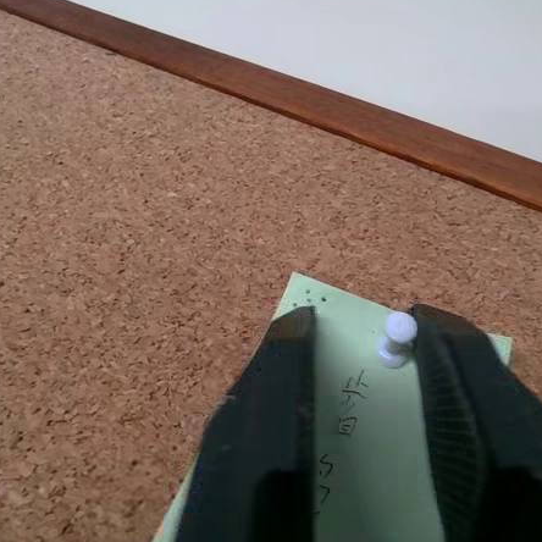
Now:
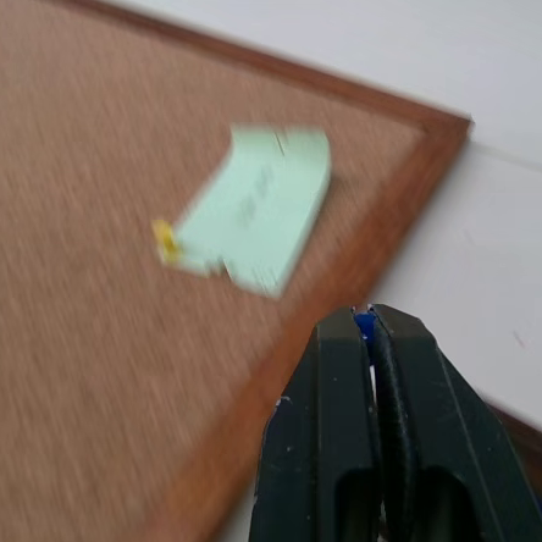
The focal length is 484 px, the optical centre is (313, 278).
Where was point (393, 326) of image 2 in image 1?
on the gripper
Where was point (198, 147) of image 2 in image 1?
[207, 288]
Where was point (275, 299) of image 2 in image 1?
out of view
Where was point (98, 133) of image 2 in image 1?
[15, 252]
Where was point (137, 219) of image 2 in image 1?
[64, 496]
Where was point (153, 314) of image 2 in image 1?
out of view
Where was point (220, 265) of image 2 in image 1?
out of view
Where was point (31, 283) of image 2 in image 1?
out of view
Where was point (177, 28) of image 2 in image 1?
[179, 46]
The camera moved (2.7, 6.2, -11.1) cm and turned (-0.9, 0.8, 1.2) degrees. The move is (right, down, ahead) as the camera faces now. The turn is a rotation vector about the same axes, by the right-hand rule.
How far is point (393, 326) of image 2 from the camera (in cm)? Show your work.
Same point in image 1: it moves with the camera, so can't triangulate
Estimated depth ≈ 8.5 cm
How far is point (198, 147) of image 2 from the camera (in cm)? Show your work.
Same point in image 1: (207, 288)
Lens distortion: small
Corrected for the turn = (207, 288) rotated by (0.9, -0.8, -1.2) degrees = (200, 283)
Shift in y = 283 - 147 = 136 px
Pixels from centre = 283 - 278 = 5 px
Depth = (focal length × move down - pixels from centre × move ahead) / shift = (484 × 6.2 - 5 × (-11.1)) / 136 = (3000.8 - (-55.5)) / 136 = 3056.3 / 136 = 22.5 cm
